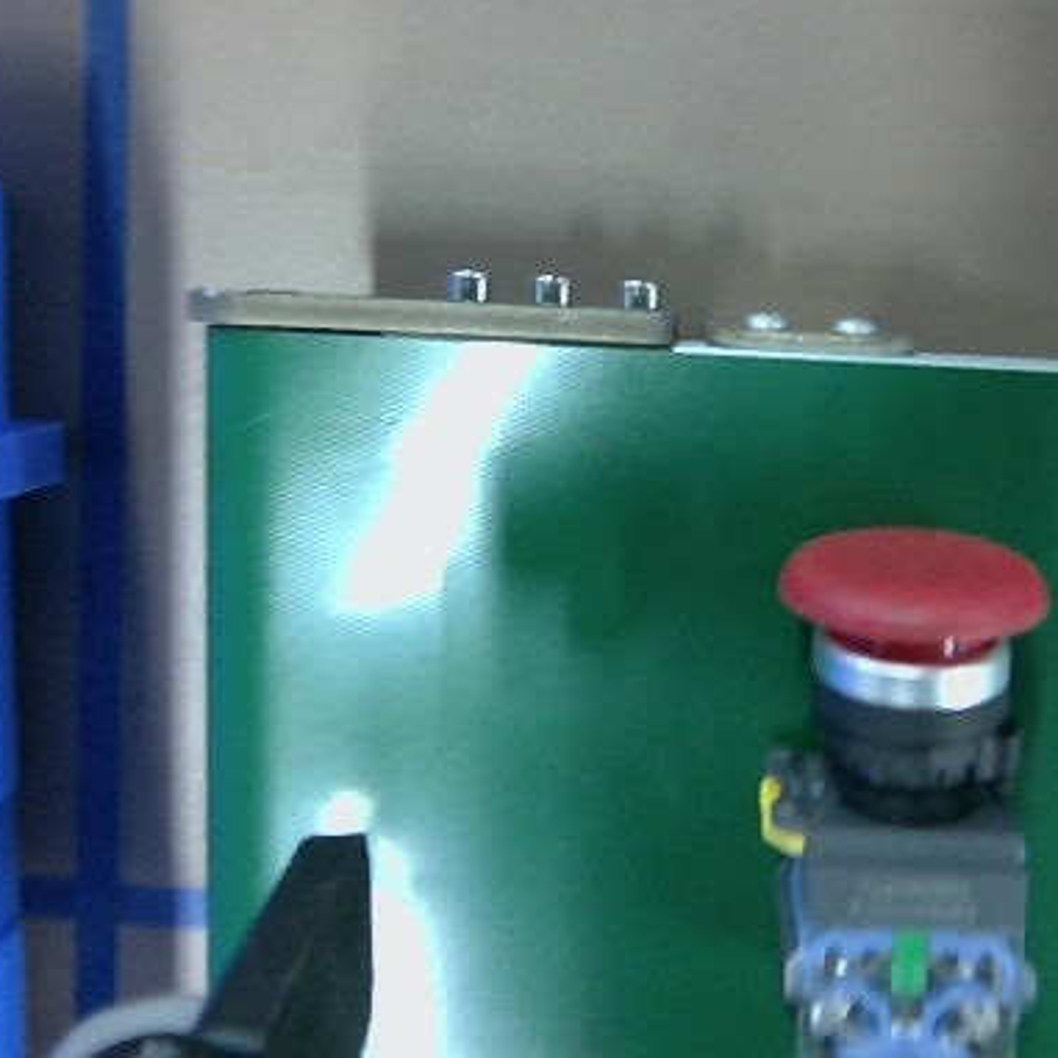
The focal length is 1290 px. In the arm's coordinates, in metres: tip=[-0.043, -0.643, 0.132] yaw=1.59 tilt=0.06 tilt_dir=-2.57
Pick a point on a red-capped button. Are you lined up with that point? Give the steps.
Red-capped button: at (901, 592)
Going straight down, the gripper lands at: (764, 717)
Offset right in the picture: about 0.021 m
Offset up in the picture: about 0.024 m
Picture right, in the arm's axes = (cos(yaw), sin(yaw)) = (cos(1.59), sin(1.59)) = (-0.019, 1.000)
Picture up, in the arm's axes = (-sin(yaw), cos(yaw)) = (-1.000, -0.019)
Move = offset right * picture right + offset up * picture up = 0.021 * (-0.019, 1.000) + 0.024 * (-1.000, -0.019) = (-0.024, 0.021) m
New position = tip + move = (-0.043, -0.643) + (-0.024, 0.021) = (-0.067, -0.622) m
Length of the move = sqrt((-0.024)^2 + 0.021^2) = 0.032 m
Lined up (within 0.02 m)? 0.032 >= 0.02, so no
